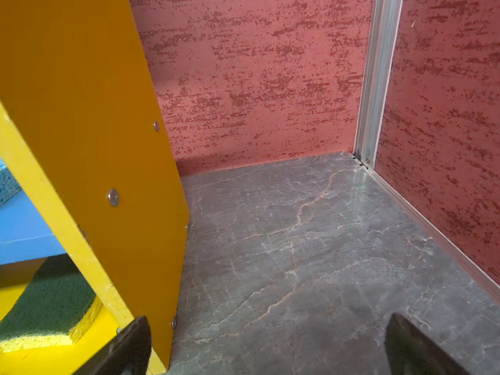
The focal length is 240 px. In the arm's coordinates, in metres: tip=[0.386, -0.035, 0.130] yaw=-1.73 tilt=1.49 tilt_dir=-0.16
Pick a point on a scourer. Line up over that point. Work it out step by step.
Scourer: at (47, 311)
Where the gripper would land: below the picture
Error right in the picture ~ -0.193 m
Error up in the picture ~ 0.076 m
Picture right, in the arm's axes = (cos(yaw), sin(yaw)) = (cos(-1.73), sin(-1.73)) = (-0.159, -0.987)
Picture up, in the arm's axes = (-sin(yaw), cos(yaw)) = (0.987, -0.159)
Move = error right * picture right + error up * picture up = -0.193 * (-0.159, -0.987) + 0.076 * (0.987, -0.159) = (0.106, 0.178) m
Goal = tip + move = (0.386, -0.035) + (0.106, 0.178) = (0.492, 0.143) m
Distance to move = sqrt(0.106**2 + 0.178**2) = 0.207 m
Lined up before the move (within 0.02 m)? 0.207 >= 0.02, so no
